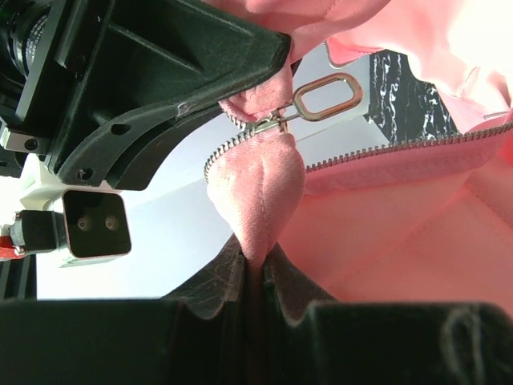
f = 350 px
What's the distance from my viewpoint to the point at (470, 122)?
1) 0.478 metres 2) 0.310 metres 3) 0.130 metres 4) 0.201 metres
1
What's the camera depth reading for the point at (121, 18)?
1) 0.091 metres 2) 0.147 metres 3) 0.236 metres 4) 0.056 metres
2
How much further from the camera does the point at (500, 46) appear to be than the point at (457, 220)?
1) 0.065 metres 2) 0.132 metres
2
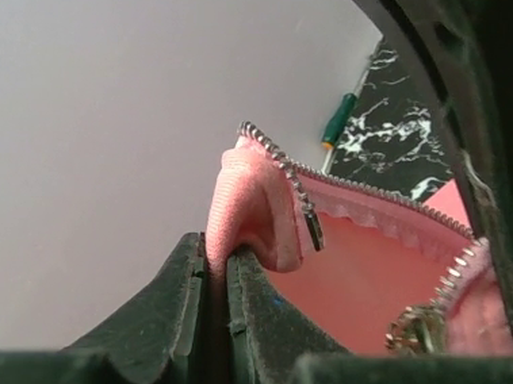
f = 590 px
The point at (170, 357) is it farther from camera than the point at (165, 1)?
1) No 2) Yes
1
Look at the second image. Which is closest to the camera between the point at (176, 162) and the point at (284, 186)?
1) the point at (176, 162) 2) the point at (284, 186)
2
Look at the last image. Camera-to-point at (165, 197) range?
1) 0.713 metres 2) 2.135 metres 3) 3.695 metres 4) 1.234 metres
1
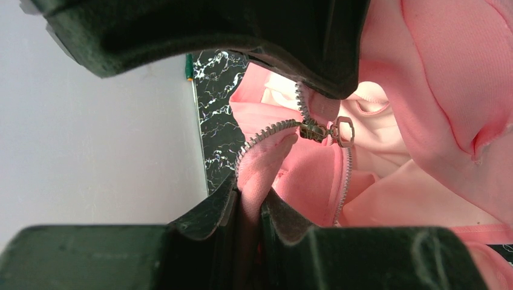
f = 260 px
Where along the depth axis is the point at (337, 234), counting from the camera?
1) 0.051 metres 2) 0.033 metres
2
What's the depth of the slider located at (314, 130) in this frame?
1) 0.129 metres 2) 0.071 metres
1
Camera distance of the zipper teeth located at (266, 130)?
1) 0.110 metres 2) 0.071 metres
1
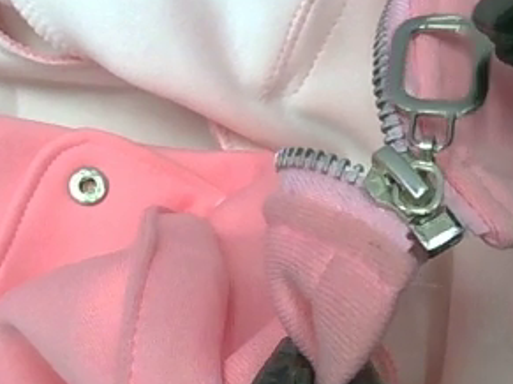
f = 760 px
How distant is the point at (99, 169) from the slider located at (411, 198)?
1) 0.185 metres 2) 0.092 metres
1
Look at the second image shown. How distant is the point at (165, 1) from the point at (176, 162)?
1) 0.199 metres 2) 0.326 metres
1
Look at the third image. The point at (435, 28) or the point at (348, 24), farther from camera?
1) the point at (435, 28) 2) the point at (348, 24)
1
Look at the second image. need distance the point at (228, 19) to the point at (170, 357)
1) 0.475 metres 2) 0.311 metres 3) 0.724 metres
3
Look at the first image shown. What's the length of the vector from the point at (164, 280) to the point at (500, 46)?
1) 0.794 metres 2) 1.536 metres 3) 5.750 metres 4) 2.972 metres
1
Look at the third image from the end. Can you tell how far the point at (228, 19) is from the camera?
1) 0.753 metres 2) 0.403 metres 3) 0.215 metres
1
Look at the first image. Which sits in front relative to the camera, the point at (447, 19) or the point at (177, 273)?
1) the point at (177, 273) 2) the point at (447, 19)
2
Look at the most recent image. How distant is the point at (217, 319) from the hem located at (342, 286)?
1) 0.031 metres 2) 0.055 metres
2
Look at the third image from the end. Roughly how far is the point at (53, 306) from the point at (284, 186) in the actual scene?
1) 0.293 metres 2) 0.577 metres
2
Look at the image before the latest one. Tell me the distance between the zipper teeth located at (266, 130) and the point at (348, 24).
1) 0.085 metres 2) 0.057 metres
2
